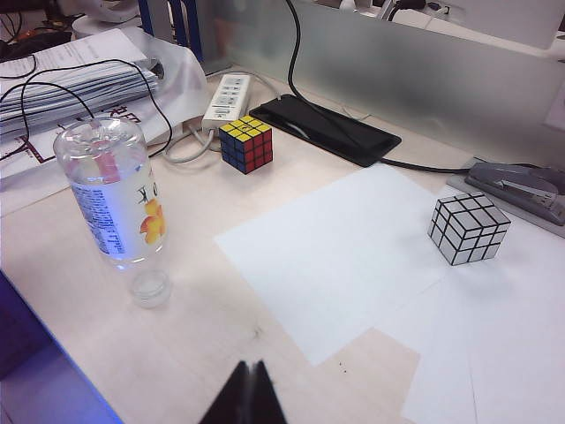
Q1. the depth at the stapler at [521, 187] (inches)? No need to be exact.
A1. The stapler at [521, 187] sits about 21 in away.

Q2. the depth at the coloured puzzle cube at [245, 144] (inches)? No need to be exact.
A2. The coloured puzzle cube at [245, 144] sits about 23 in away.

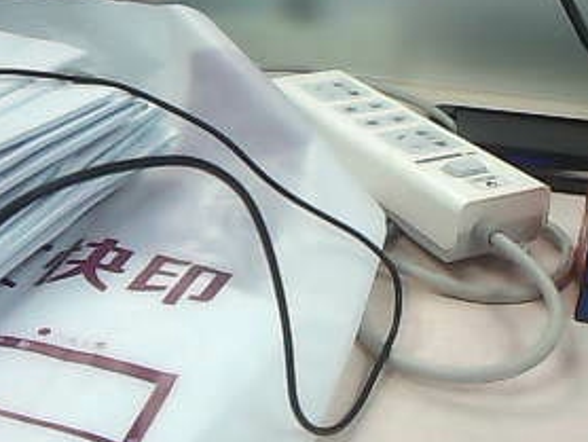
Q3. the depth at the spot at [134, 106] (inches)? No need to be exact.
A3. The spot at [134, 106] sits about 17 in away.

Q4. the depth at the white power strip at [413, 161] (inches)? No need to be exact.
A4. The white power strip at [413, 161] sits about 19 in away.

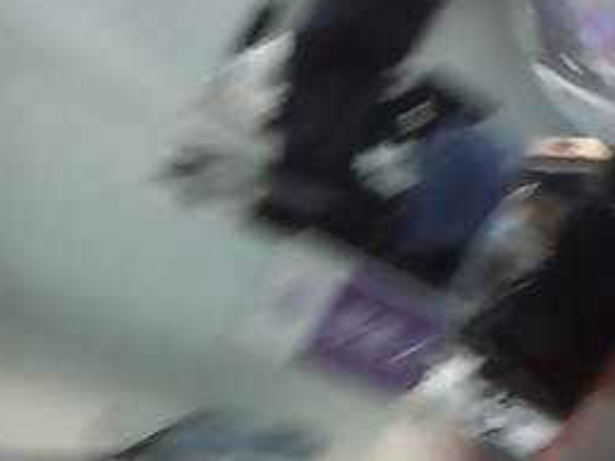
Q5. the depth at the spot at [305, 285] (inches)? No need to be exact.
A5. The spot at [305, 285] sits about 32 in away.

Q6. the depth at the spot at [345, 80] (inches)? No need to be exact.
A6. The spot at [345, 80] sits about 103 in away.

